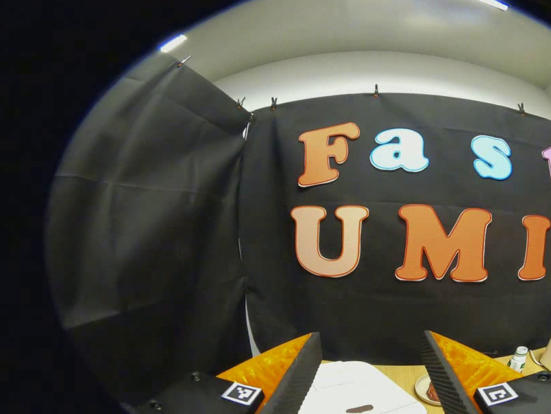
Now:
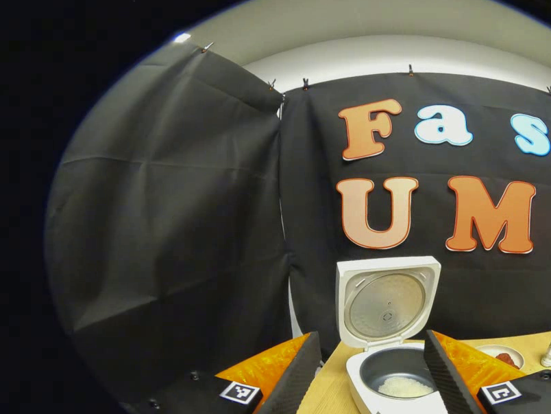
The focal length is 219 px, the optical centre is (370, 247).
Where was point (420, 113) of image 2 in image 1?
[378, 138]
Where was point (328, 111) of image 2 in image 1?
[290, 133]
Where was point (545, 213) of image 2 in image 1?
[501, 239]
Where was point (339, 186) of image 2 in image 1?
[293, 213]
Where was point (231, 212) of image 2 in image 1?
[189, 235]
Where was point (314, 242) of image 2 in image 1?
[272, 265]
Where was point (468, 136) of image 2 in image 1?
[424, 162]
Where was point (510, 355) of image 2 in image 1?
hidden
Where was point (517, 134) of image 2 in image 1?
[477, 157]
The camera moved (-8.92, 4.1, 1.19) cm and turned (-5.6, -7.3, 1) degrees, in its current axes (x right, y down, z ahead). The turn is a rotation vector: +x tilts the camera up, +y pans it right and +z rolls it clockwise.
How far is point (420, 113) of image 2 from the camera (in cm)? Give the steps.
Same point in image 1: (378, 138)
Lens distortion: too large to triangulate
Depth: about 76.7 cm
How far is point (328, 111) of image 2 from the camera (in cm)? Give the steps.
Same point in image 1: (290, 133)
Lens distortion: too large to triangulate
Depth: about 86.6 cm
